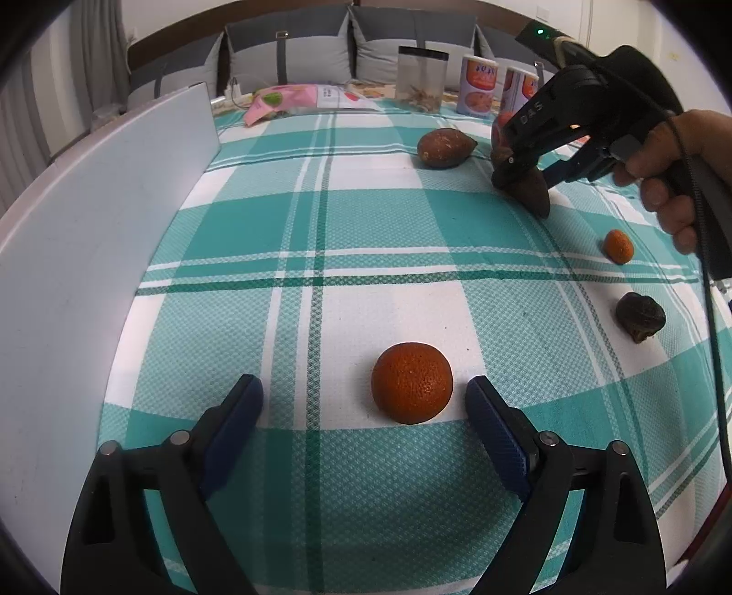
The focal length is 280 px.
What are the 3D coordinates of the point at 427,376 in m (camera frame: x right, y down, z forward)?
(0.023, 0.026, 0.096)

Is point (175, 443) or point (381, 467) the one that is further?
point (381, 467)

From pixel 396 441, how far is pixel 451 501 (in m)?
0.034

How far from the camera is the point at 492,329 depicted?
13.4 cm

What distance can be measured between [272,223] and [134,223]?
11.0 centimetres

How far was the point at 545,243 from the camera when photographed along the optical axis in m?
0.179

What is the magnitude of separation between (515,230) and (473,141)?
0.131 m

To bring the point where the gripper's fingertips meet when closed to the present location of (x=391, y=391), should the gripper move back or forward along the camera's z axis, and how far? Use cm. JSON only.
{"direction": "back", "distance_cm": 3.5}

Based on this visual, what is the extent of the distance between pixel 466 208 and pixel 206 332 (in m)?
0.197

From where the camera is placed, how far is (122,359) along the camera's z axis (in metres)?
0.120

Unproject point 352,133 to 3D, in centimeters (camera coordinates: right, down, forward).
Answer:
(-1.1, -20.9, 30.4)

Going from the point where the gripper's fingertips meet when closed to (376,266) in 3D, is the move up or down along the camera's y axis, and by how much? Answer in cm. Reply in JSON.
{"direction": "up", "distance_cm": 5.6}

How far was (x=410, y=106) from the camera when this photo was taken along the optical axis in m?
0.390

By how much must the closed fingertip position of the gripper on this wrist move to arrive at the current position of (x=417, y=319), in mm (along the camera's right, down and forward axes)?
(27, -27, 8)

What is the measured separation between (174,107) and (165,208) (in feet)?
0.342

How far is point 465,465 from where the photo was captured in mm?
95

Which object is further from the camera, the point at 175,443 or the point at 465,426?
the point at 465,426

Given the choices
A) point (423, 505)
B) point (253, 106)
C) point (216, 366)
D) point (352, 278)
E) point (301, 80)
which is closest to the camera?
point (423, 505)

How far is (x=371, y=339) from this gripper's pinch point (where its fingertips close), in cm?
1.8

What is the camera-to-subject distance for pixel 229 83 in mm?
804

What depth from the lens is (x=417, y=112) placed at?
37.8 centimetres

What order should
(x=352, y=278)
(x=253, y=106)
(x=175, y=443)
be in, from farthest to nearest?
1. (x=253, y=106)
2. (x=352, y=278)
3. (x=175, y=443)

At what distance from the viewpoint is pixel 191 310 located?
0.142 m

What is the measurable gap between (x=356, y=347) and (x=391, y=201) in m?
0.124

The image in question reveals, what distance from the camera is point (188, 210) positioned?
20.7 cm

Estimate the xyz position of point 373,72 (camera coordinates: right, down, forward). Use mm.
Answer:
(48, -982, 905)

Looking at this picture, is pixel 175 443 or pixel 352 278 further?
pixel 352 278
